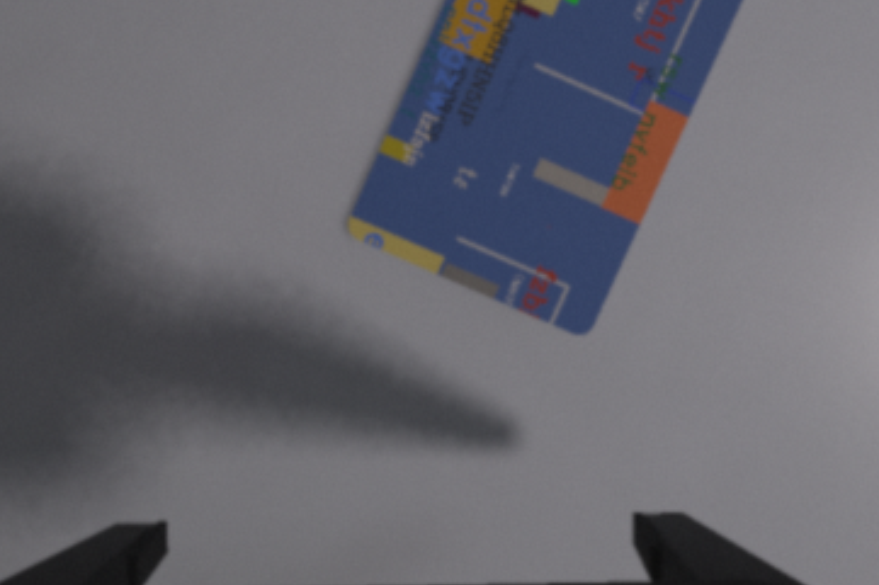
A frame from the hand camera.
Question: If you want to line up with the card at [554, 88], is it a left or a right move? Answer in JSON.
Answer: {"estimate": "right"}

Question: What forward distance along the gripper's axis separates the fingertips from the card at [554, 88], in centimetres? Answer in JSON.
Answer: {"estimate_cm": 2.7}

